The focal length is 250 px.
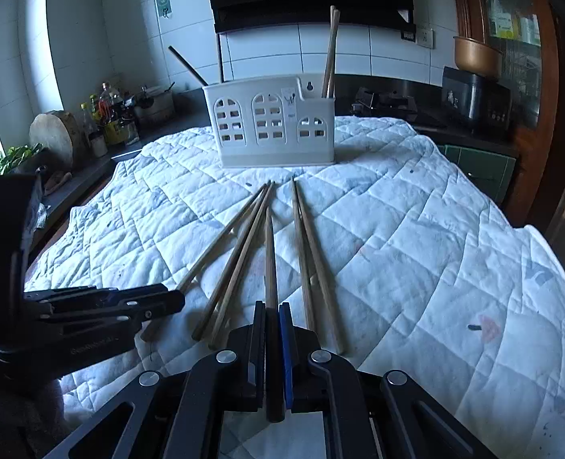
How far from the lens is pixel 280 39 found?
2.964 ft

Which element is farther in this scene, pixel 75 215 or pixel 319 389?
pixel 75 215

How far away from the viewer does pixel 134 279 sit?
218 mm

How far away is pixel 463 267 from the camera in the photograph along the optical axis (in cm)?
19.7

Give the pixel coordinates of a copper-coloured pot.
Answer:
(477,56)

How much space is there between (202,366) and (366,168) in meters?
0.37

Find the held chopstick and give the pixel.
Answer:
(270,263)

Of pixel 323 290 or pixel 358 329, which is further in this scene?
pixel 323 290

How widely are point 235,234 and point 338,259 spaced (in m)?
0.11

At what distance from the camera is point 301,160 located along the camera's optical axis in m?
0.38

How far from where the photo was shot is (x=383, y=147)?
0.44m

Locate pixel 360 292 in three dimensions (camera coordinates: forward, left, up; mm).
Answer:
(192, -65, -51)

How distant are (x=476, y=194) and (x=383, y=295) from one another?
0.27m

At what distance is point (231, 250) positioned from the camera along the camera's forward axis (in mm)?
243

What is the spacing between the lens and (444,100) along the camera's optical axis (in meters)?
0.78

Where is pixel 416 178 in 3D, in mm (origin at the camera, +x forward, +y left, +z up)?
(338, -206, 82)

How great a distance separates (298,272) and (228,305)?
0.219 feet

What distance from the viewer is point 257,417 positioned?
12.0cm

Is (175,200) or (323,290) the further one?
(175,200)

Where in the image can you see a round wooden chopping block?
(56, 135)
